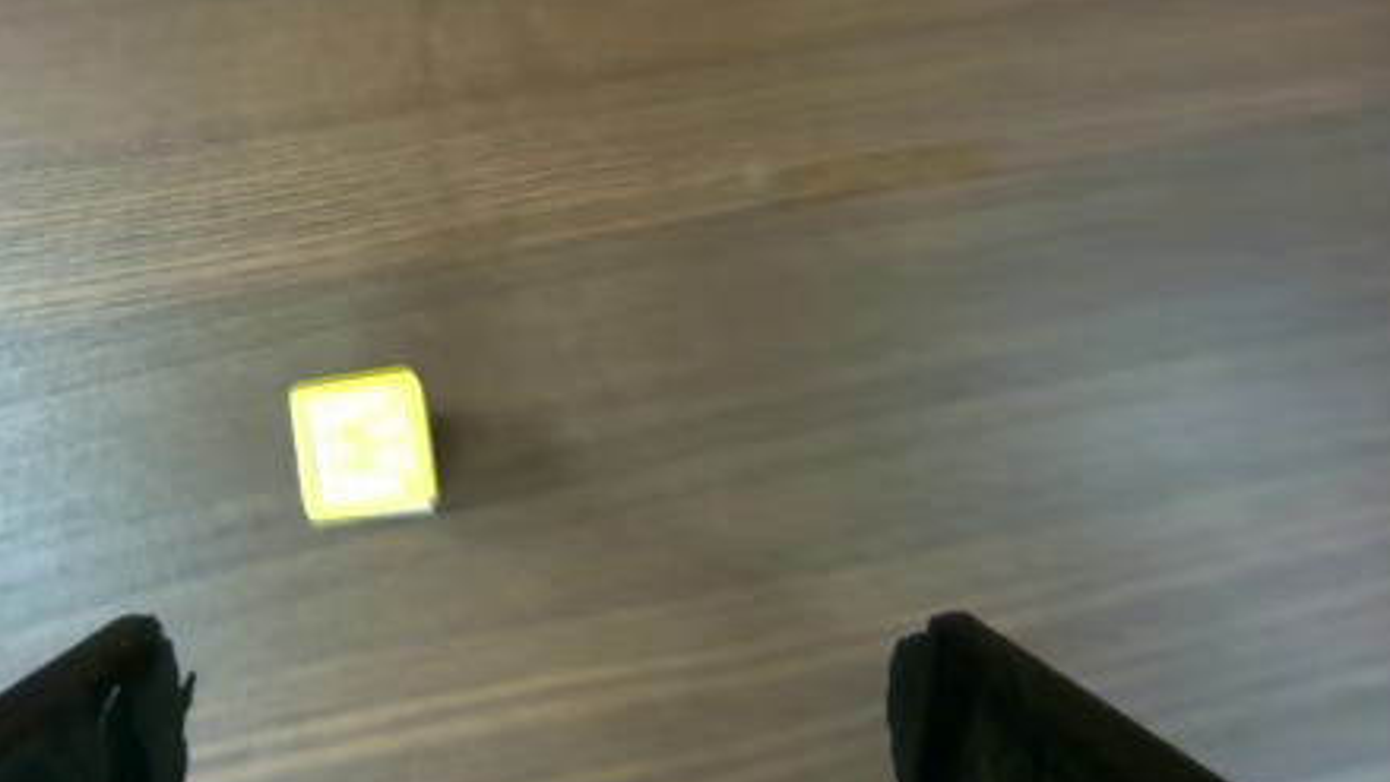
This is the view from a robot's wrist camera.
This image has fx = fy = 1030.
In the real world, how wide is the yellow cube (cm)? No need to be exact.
3 cm

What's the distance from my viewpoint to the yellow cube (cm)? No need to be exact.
24 cm

